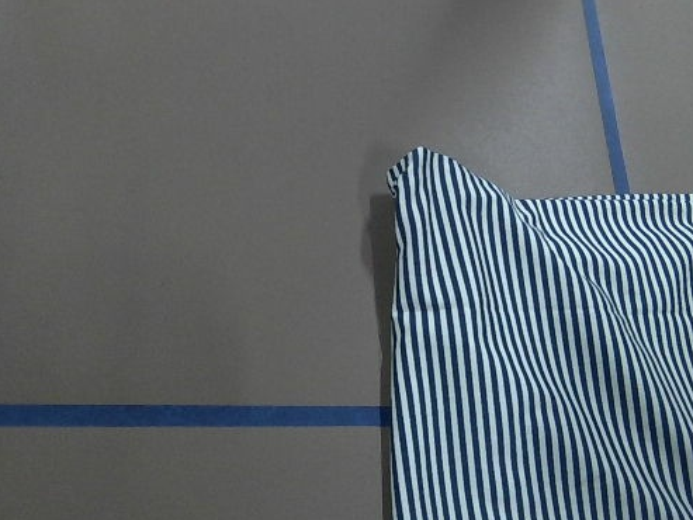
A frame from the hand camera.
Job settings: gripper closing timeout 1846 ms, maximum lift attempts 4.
The point at (600,394) closer than 73 centimeters to the lens? True or false? -> true
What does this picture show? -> A piece of dark blue and white striped cloth lies on a grey-brown surface marked with blue strips that look like tape.
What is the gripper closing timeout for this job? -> 1846 ms
distance from camera to the point at (577,280)? -> ~34.9 centimeters
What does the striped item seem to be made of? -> Woven fabric
What's the camera's distance to the point at (246,335)? -> ~33.1 centimeters
quick check: the point at (370,101) or the point at (203,474) closer to cam? -> the point at (203,474)
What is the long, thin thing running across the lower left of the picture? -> A strip of blue tape
